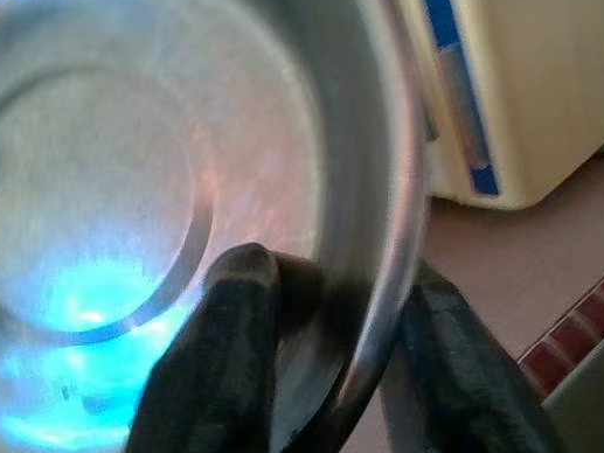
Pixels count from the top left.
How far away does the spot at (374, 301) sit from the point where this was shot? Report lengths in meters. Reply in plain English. The camera is separated from the spot at (374, 301) by 0.071 m.
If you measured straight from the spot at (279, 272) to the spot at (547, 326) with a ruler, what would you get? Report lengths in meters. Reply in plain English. Going straight from the spot at (279, 272) to the spot at (547, 326) covers 0.182 m.
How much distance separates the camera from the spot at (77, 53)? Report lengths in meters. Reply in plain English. Seen from the camera, the spot at (77, 53) lies at a depth of 0.133 m.
